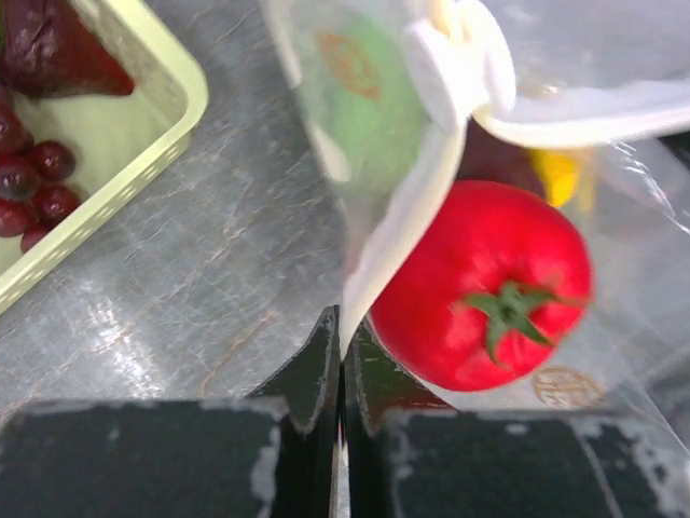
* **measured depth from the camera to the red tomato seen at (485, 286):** 148 mm
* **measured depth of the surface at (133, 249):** 262 mm
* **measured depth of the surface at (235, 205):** 276 mm
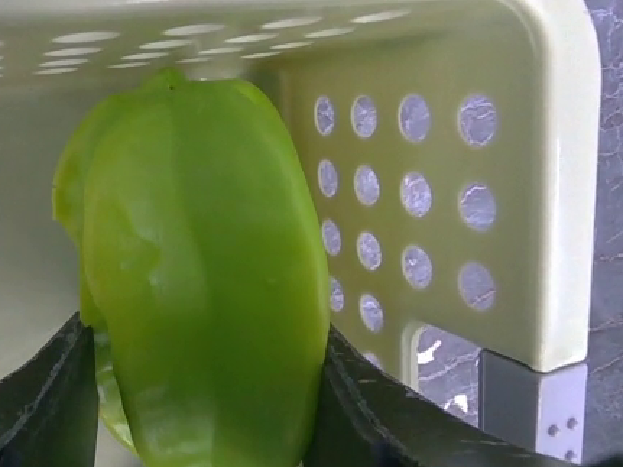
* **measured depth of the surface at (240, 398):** 114 mm
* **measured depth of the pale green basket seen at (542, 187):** 102 mm
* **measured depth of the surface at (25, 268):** 143 mm
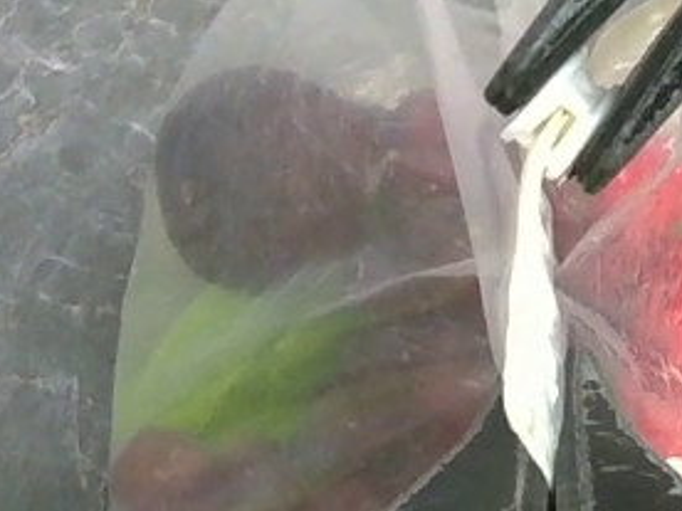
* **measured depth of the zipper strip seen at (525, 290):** 119 mm
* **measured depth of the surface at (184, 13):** 448 mm
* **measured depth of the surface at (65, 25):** 431 mm
